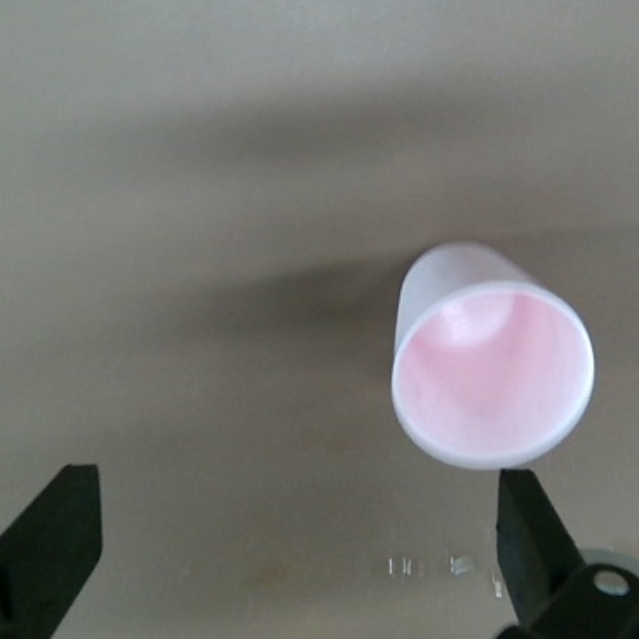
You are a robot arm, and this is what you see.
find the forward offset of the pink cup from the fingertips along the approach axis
16.6 centimetres.

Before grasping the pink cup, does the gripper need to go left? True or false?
False.

